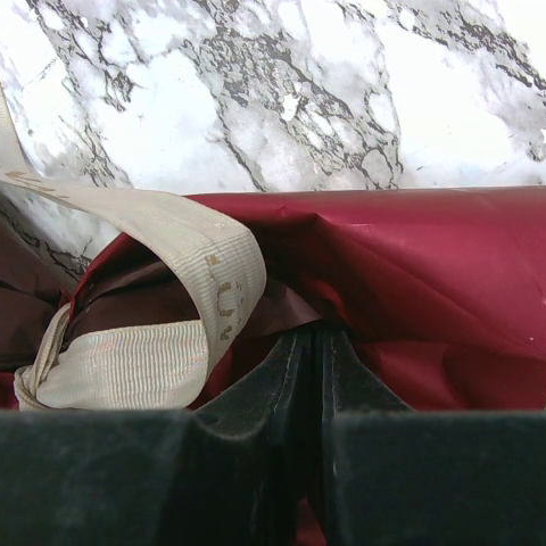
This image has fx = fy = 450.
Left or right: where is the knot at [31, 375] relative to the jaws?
left

